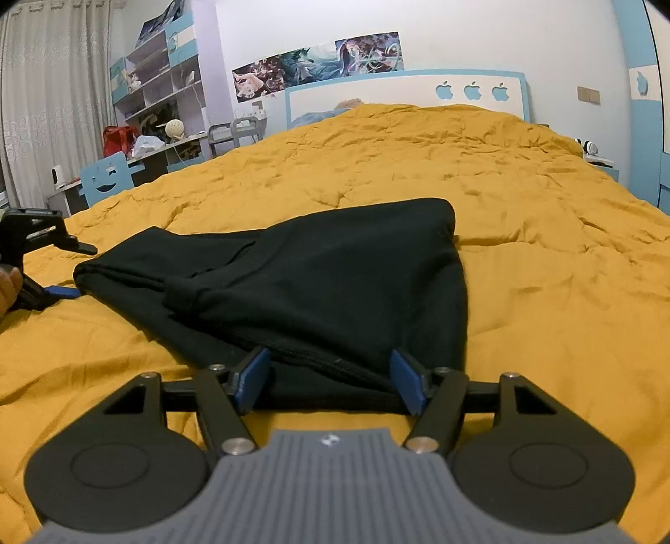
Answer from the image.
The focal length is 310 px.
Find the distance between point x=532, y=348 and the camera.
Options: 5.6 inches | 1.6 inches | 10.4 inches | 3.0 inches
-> 5.6 inches
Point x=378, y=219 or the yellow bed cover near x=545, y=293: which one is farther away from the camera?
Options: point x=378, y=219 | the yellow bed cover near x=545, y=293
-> point x=378, y=219
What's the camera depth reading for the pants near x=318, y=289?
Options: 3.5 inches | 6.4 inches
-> 6.4 inches
